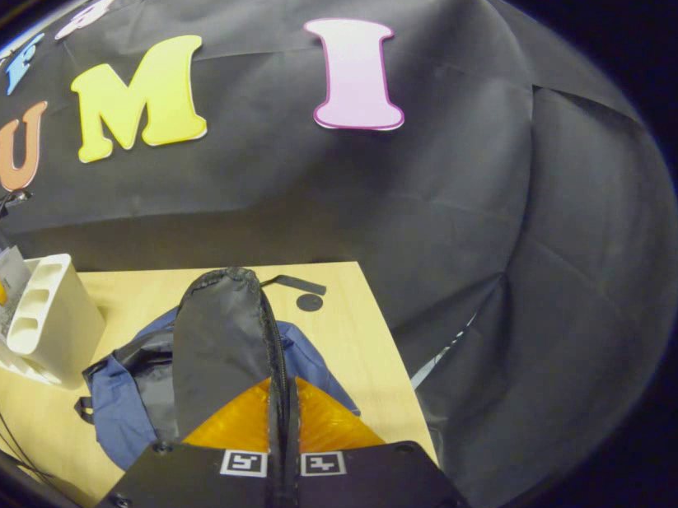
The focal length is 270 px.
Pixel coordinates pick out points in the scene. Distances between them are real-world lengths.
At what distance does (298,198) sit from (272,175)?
0.274 ft

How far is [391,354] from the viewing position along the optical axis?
1.646 ft

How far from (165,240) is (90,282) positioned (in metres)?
0.314

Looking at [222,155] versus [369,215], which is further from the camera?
[369,215]

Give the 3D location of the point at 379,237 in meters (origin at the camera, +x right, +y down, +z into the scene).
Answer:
(0.103, -0.049, 0.685)

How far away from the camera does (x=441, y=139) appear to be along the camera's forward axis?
21.11 inches

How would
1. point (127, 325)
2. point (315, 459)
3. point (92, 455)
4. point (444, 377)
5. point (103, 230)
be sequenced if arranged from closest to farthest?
point (315, 459) → point (92, 455) → point (127, 325) → point (103, 230) → point (444, 377)

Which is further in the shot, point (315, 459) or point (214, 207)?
point (214, 207)

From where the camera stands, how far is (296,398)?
107 mm

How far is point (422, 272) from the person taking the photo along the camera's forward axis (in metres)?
0.759

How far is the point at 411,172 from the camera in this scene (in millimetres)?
581

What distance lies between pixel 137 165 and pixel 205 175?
0.179 metres

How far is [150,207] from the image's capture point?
52.8 cm

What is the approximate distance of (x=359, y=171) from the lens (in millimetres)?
567

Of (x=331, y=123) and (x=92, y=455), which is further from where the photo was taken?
(x=331, y=123)

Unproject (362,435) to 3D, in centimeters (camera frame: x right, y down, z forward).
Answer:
(1.3, 7.4, 7.9)

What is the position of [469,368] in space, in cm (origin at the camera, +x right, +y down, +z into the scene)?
(50.4, 44.0, 83.2)

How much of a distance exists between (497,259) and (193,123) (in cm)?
89.9

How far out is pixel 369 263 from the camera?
73.0cm

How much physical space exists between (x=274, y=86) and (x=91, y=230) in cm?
62.8

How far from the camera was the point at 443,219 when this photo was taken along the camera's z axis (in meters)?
0.663

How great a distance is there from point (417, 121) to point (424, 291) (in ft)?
1.773

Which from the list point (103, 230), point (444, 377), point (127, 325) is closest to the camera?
point (127, 325)
